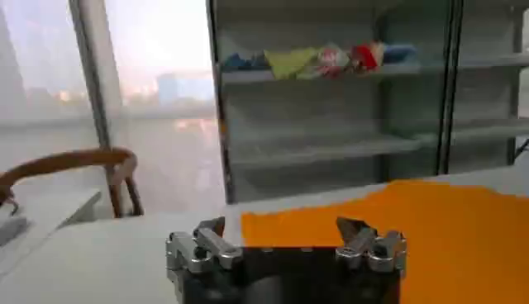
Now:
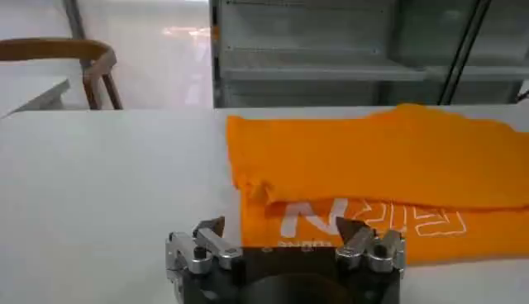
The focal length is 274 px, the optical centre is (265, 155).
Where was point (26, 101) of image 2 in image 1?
[65, 217]
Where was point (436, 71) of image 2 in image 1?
[428, 138]
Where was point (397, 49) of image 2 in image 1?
[388, 122]
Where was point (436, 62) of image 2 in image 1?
[426, 129]
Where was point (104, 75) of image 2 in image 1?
[126, 178]
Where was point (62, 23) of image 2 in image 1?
[92, 137]
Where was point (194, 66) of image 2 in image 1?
[206, 159]
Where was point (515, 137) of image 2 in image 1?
[503, 201]
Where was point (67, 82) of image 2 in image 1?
[99, 194]
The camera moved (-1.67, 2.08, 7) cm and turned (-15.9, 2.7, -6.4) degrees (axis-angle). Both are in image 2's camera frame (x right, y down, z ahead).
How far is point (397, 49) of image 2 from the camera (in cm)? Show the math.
Match in image 1: (388, 122)
Lens distortion: small
Without the rotation = (388, 122) rotated by (15.9, -2.7, 6.4) degrees = (388, 56)
Parallax in x = 388 - 397 = -9 px, too small to triangulate
Depth by eye ≈ 139.4 cm
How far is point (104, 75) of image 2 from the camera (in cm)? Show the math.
Match in image 1: (126, 178)
Lens distortion: small
Without the rotation = (126, 178) rotated by (15.9, -2.7, 6.4) degrees = (108, 84)
Parallax in y = 84 - 75 = 9 px, too small to triangulate
Depth by eye ≈ 113.5 cm
